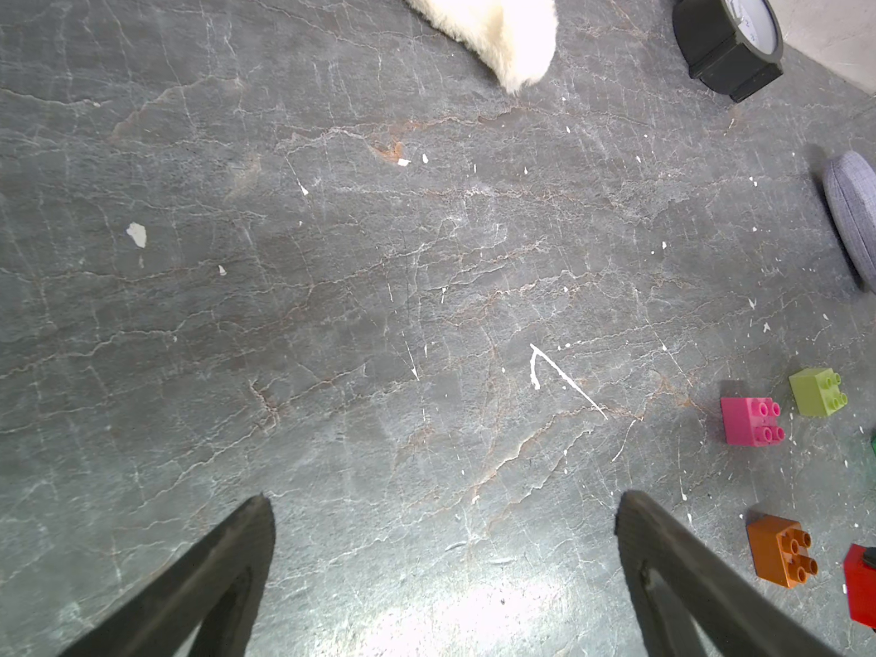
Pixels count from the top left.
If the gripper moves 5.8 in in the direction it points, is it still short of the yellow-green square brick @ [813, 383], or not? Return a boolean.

true

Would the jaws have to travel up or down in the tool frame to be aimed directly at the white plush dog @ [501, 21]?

up

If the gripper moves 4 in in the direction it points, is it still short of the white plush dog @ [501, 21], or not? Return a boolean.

true

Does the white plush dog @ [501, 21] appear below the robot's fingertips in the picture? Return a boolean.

false

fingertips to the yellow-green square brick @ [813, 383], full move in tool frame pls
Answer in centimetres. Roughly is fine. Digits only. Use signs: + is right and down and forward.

31, 11, 19

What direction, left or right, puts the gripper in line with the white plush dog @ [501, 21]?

right

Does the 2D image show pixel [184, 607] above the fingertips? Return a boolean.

false

